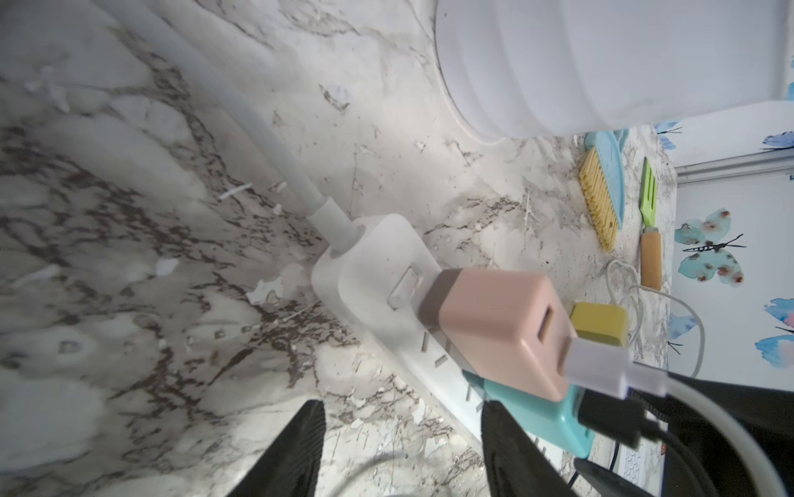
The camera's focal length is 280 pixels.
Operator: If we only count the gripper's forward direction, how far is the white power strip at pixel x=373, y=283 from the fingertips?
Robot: 2.4 cm
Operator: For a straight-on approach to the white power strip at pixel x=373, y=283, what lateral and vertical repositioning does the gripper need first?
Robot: Left: 1.0 cm, up: 3.3 cm
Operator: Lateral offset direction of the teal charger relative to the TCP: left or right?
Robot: Right
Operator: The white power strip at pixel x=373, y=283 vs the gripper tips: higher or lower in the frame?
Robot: Higher
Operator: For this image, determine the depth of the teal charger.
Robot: 10.3 cm
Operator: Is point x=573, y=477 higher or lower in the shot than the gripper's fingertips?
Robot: Lower
